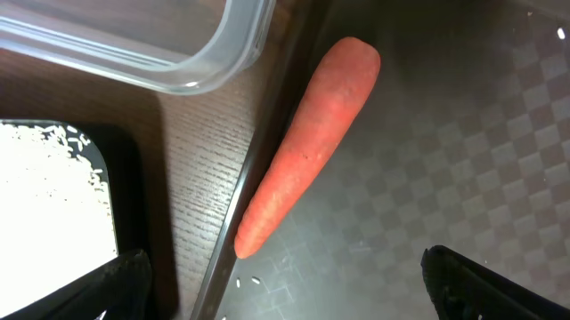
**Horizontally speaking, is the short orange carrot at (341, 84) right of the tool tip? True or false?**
True.

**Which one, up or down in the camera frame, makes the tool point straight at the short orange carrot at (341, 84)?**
up

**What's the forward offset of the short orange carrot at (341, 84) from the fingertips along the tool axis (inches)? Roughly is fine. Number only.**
3

